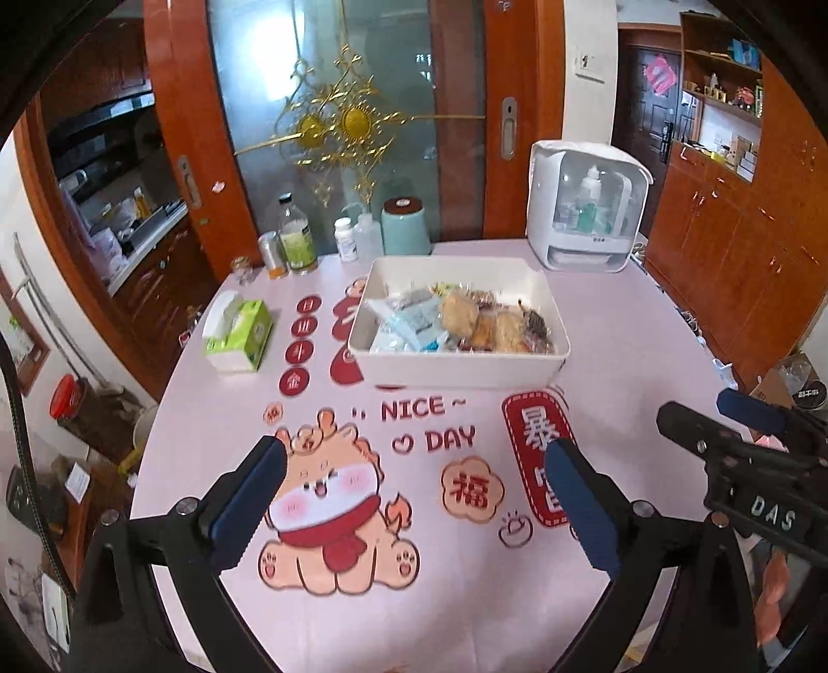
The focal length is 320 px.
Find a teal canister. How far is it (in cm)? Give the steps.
Pixel: (407, 228)
Opposite edges: (381, 230), (426, 224)
Size in the image = √((426 − 381)² + (230 − 224)²) = 45 px
Actual size ≈ 10.1 cm
Depth = focal length × actual size / size in the image = 320 × 10.1 / 45 = 71.8 cm
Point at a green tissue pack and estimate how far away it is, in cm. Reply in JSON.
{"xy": [238, 337], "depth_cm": 50.3}
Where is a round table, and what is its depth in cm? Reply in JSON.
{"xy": [632, 363], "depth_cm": 48.9}
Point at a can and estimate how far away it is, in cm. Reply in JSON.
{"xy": [270, 254], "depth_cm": 68.6}
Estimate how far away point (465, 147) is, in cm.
64.6
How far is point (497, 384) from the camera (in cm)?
46.7
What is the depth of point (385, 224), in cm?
67.2
